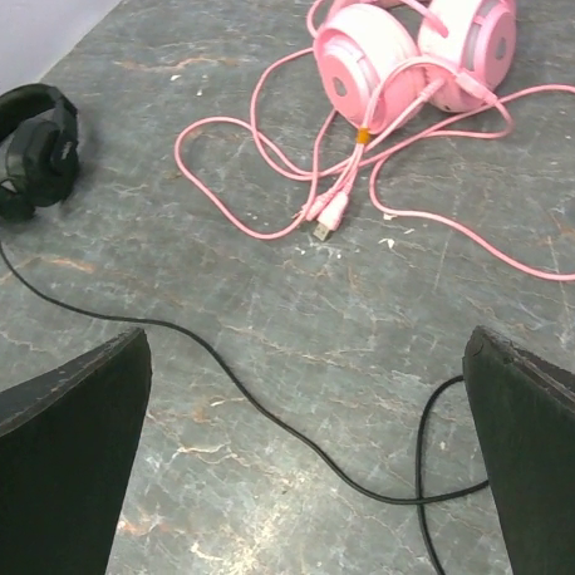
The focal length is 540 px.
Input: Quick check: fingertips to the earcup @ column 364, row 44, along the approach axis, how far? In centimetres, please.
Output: 30.6 cm
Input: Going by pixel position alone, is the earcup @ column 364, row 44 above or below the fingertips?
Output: above
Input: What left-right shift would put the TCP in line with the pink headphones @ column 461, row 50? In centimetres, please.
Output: 10.8 cm to the right
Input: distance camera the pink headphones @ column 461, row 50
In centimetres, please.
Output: 38.8 cm
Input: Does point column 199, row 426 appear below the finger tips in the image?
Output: yes
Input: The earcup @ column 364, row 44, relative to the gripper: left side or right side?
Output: right
